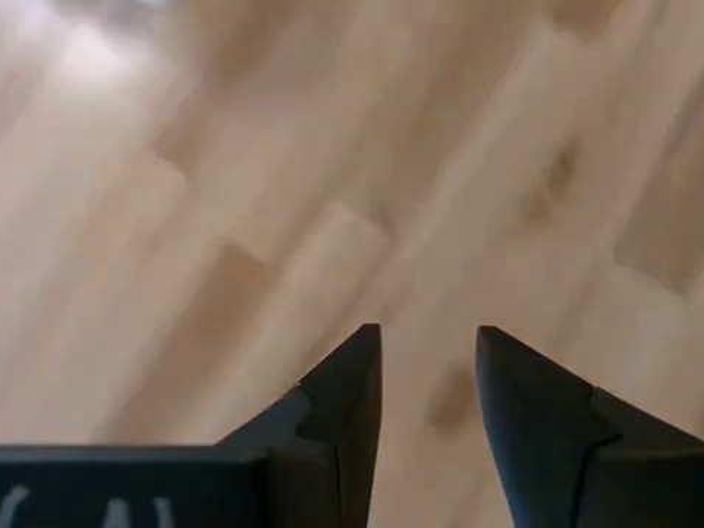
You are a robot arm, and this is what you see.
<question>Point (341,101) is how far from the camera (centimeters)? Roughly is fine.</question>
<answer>Roughly 27 centimeters.</answer>
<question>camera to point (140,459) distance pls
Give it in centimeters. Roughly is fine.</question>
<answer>Roughly 4 centimeters.</answer>
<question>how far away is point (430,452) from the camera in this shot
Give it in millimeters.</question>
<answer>Roughly 222 millimeters.</answer>
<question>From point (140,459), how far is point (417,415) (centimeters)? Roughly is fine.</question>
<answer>Roughly 21 centimeters.</answer>
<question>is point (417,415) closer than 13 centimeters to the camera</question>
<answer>No.</answer>
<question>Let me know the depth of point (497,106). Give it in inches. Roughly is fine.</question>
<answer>Roughly 10 inches.</answer>
